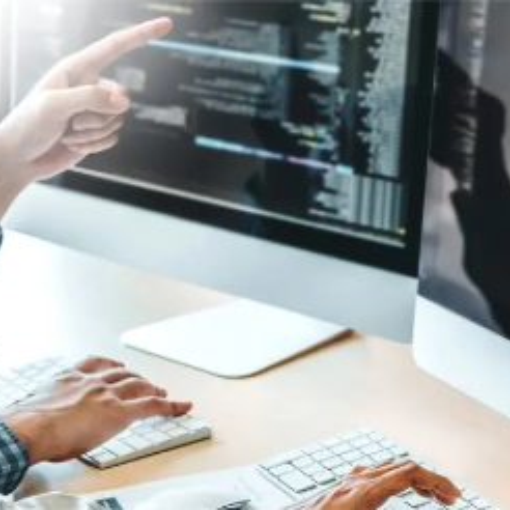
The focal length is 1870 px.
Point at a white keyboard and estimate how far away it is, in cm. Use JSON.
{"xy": [104, 452], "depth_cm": 159.4}
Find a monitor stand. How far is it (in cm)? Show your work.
Location: (233, 338)
Opposite edges: (125, 343), (347, 330)
Span in pixels = sqrt((347 - 125)**2 + (343 - 330)**2) = 222 px
Actual span ~ 21.9 cm
Distance from the camera = focal length * actual span / span in pixels = 1870 * 21.9 / 222 = 184.5 cm
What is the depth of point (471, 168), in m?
1.480
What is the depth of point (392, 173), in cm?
163.0
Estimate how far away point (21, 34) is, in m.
1.875
